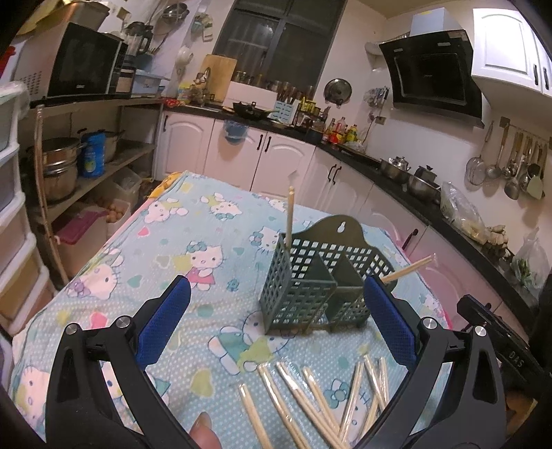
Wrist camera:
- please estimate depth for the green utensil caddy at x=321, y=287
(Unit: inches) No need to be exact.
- around 9 in
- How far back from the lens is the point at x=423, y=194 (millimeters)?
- around 677 mm
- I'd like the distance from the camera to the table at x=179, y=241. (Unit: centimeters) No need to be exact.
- around 37 cm
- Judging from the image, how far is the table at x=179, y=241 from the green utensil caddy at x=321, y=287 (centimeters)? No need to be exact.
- around 27 cm
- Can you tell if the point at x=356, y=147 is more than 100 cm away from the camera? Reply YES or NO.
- YES
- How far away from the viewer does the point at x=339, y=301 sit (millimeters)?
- around 271 mm
